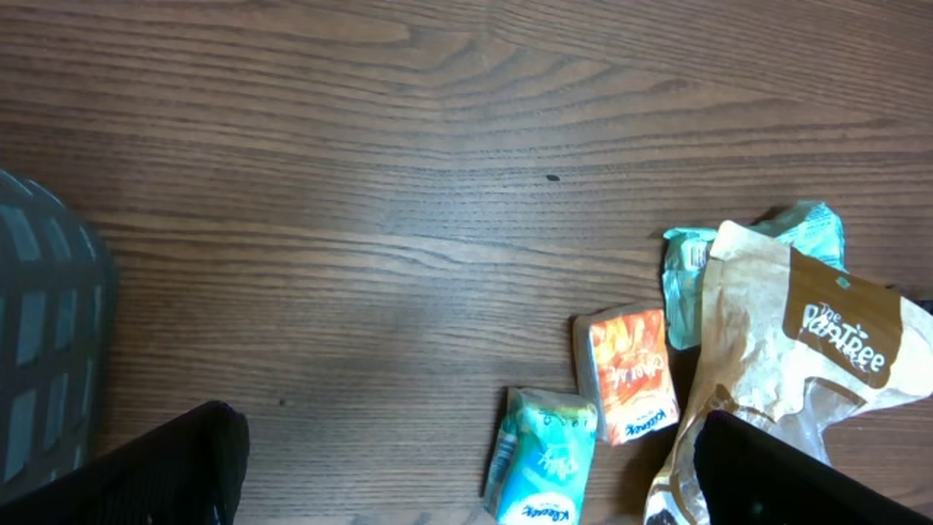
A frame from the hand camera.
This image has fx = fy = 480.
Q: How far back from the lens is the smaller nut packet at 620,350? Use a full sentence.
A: Measured from the camera, the smaller nut packet at 620,350 is 0.278 meters away.
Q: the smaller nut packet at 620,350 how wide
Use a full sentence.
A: The smaller nut packet at 620,350 is roughly 0.056 meters across.
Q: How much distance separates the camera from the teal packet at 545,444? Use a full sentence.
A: From the viewpoint of this photo, the teal packet at 545,444 is 0.259 meters away.
